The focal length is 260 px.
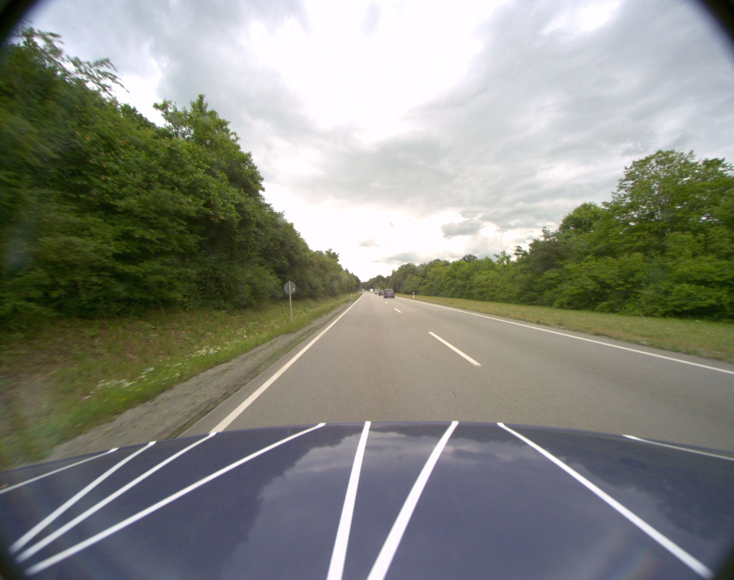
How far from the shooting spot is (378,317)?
49.3 ft

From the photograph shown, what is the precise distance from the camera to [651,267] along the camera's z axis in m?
17.1

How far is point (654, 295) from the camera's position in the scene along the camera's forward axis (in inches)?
615

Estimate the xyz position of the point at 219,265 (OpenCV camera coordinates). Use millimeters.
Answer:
(-7137, -1316, 12387)

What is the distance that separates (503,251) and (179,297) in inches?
1875

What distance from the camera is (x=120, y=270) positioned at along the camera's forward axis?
22.8 feet

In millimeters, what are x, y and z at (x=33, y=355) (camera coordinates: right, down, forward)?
(-6800, 1263, 5233)

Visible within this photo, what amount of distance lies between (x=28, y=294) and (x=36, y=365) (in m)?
1.52

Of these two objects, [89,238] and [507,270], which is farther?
[507,270]

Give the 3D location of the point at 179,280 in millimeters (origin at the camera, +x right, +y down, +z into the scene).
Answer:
(-6649, -426, 9082)

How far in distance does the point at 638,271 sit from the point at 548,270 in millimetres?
8534

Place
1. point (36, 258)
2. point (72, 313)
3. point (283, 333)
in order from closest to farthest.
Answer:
point (36, 258) → point (72, 313) → point (283, 333)

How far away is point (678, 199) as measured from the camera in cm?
1833

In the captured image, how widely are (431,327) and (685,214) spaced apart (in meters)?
26.4

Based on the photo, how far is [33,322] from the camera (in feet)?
19.0

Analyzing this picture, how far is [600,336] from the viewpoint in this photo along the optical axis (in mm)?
7683

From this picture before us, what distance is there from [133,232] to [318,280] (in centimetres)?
2274

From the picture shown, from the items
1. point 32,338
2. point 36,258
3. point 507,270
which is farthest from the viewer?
point 507,270

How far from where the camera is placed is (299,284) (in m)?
24.1

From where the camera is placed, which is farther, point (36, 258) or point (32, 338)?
point (32, 338)

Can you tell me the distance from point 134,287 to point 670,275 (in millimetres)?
29184

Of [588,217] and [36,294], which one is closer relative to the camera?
[36,294]

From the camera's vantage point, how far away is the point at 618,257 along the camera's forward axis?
69.6ft
